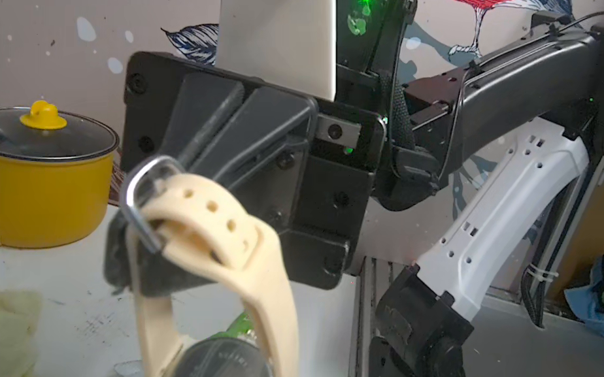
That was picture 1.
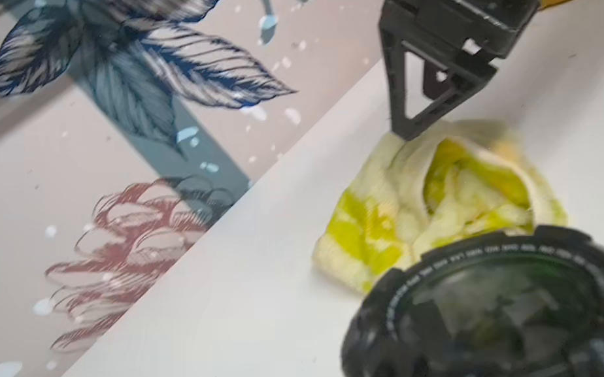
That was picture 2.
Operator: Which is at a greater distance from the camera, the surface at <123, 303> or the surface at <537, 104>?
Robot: The surface at <123, 303>.
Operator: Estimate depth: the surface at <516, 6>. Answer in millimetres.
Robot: 203 millimeters.
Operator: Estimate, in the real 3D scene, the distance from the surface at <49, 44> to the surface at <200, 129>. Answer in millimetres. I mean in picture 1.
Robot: 730 millimeters.
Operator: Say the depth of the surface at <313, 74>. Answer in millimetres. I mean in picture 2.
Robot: 705 millimeters.
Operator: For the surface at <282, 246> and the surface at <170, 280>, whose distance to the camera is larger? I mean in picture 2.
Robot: The surface at <170, 280>.
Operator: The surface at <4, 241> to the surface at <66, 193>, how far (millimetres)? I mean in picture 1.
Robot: 92 millimeters.
